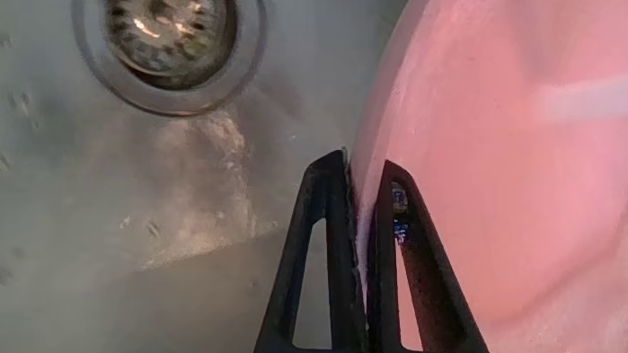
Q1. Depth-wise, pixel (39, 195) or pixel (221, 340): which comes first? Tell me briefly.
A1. Looks like pixel (39, 195).

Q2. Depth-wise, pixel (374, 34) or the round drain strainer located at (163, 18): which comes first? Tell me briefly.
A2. Looks like the round drain strainer located at (163, 18).

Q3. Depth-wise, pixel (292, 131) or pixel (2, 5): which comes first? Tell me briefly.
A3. Looks like pixel (2, 5).

